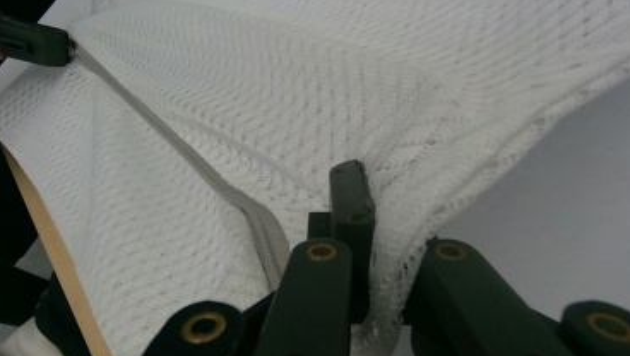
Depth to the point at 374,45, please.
About 0.167 metres from the camera.
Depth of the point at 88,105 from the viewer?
Close to 0.258 metres.
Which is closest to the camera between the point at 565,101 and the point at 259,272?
The point at 565,101 is closer.
